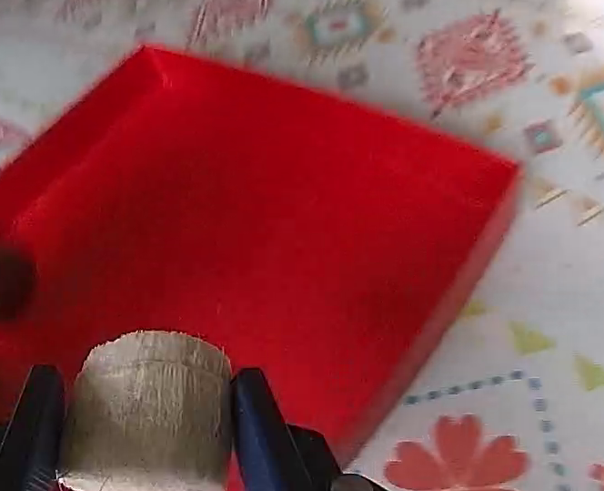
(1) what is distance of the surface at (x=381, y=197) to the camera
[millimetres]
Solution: 250 mm
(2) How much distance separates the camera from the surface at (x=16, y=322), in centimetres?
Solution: 24.6 cm
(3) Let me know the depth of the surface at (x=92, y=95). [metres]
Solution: 0.300 m
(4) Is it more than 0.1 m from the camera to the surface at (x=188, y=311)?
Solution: Yep
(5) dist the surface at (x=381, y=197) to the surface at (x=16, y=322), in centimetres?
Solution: 18.5 cm
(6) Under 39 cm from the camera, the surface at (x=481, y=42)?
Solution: Yep
